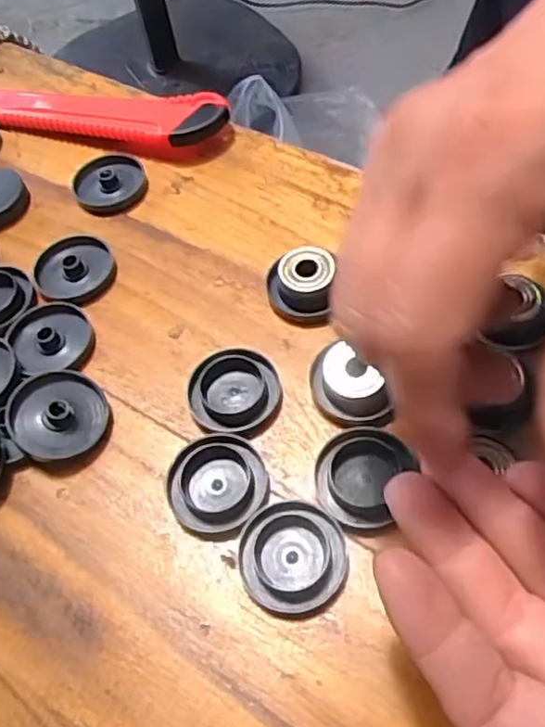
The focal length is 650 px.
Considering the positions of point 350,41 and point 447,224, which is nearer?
point 447,224

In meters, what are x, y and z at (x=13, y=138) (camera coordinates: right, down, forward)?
(-0.131, -0.114, 0.327)

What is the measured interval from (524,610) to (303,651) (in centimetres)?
6.5

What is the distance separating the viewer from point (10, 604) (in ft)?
0.678

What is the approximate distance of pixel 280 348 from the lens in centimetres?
24.4

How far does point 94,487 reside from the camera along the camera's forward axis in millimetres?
224

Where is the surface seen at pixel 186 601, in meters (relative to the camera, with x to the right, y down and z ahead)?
(-0.026, 0.072, 0.200)

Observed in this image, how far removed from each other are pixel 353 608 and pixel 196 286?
0.138 m

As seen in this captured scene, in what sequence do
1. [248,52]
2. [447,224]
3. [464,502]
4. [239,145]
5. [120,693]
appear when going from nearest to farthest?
1. [447,224]
2. [464,502]
3. [120,693]
4. [239,145]
5. [248,52]

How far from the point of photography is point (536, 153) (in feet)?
0.369

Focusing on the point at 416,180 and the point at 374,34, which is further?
the point at 374,34

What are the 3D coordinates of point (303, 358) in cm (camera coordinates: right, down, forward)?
(1.1, -0.2, 24.0)

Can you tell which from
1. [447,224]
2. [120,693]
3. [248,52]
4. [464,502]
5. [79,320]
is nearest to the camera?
[447,224]

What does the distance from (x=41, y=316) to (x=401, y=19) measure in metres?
1.157

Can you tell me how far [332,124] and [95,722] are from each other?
98.2 centimetres

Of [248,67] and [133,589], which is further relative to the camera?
[248,67]

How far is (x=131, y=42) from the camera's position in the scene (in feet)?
3.856

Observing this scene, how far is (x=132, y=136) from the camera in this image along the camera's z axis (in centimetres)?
30.7

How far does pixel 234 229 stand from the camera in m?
0.281

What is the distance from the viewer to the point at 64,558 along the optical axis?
0.697ft

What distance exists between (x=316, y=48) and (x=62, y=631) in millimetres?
1180

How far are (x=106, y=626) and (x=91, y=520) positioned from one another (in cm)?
3.4

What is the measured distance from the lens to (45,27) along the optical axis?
136.2 cm
